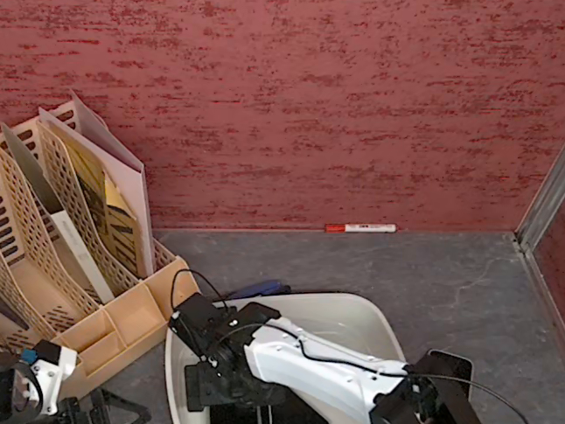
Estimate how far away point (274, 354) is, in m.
0.68
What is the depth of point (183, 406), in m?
0.91
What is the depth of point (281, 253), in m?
1.21
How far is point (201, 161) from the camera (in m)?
1.15
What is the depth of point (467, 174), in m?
1.17
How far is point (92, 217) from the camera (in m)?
1.06
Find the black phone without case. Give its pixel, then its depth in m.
(294, 423), 0.971 m
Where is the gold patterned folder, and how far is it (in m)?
(119, 169), 0.902 m
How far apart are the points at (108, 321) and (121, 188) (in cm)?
20.9
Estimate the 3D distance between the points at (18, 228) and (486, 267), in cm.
86.3
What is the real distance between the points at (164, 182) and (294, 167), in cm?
24.1
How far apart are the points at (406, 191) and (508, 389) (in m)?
0.41
